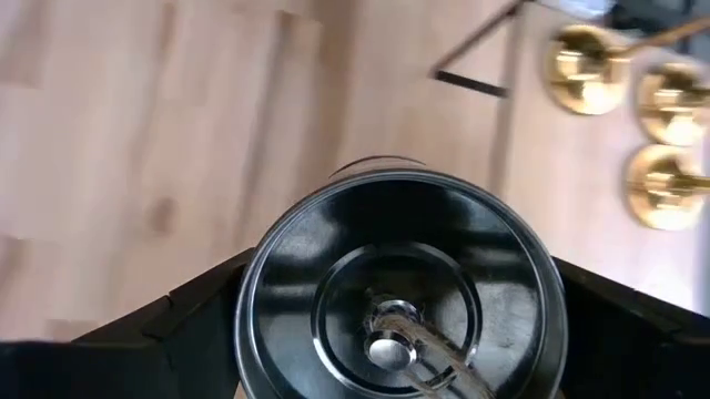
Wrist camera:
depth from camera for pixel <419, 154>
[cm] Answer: 39.4
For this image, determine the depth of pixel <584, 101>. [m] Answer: 0.260
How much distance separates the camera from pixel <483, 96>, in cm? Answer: 41.8
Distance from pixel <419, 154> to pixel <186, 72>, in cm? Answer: 24.6
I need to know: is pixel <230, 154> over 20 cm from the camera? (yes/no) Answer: yes
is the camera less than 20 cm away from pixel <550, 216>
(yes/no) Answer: no
